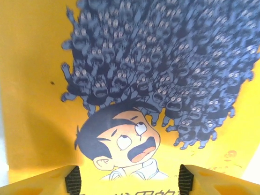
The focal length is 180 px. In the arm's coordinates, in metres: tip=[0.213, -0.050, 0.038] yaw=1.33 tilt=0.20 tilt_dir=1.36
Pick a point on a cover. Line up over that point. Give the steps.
Cover: at (37, 87)
Where the gripper would land: (124, 155)
Gap right in the image ≈ -0.037 m
Gap up in the image ≈ 0.046 m
Image right, in the arm's axes = (cos(yaw), sin(yaw)) = (cos(1.33), sin(1.33)) = (0.238, 0.971)
Image up, in the arm's axes = (-sin(yaw), cos(yaw)) = (-0.971, 0.238)
Move = gap right · image right + gap up · image up = -0.037 · (0.238, 0.971) + 0.046 · (-0.971, 0.238) = (-0.053, -0.025) m
Target = tip + move = (0.213, -0.050) + (-0.053, -0.025) = (0.160, -0.075) m
Distance to move = √((-0.053)² + (-0.025)²) = 0.059 m
Lined up before moving (within 0.02 m)? 0.059 ≥ 0.02, so no
